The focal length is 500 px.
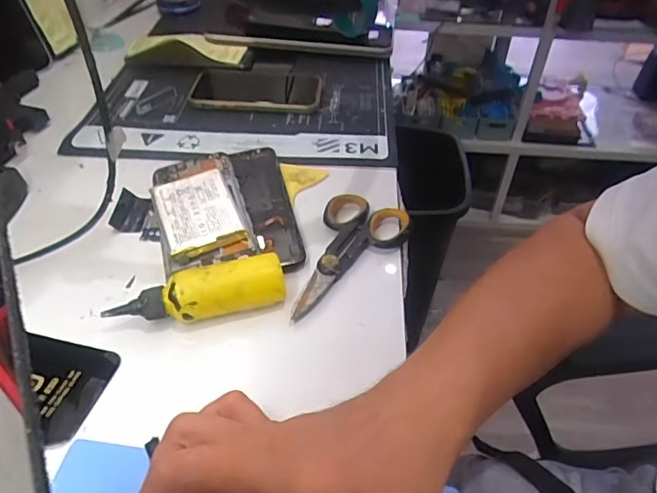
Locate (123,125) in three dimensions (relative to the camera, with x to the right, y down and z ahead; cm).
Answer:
(-22.5, -13.3, 55.7)

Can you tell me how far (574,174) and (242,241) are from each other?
143.1 centimetres

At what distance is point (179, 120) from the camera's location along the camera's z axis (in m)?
0.550

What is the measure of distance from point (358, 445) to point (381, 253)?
0.205 m

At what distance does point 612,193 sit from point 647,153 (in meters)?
1.356

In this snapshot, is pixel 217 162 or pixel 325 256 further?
pixel 217 162

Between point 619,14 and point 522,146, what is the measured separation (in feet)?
1.415

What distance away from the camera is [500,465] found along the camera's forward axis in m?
0.470

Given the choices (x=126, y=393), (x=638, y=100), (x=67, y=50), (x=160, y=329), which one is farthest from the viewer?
(x=638, y=100)

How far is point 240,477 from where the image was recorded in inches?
8.46

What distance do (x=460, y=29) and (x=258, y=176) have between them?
109.2cm

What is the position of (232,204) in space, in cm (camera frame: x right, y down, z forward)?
(-8.1, -3.6, 42.6)

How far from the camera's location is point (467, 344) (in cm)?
28.8

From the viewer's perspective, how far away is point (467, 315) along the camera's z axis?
318 mm

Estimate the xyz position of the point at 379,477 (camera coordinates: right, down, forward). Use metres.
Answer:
(0.022, 0.100, 0.215)

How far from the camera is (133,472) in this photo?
281 mm

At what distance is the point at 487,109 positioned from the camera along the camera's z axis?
4.614ft

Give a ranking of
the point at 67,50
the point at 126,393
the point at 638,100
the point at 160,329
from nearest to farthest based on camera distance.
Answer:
1. the point at 126,393
2. the point at 160,329
3. the point at 67,50
4. the point at 638,100

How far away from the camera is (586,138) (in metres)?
1.418

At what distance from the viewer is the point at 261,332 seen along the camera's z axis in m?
0.356

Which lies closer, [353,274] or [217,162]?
[353,274]

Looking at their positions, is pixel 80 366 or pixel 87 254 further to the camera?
pixel 87 254

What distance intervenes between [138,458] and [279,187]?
256 mm
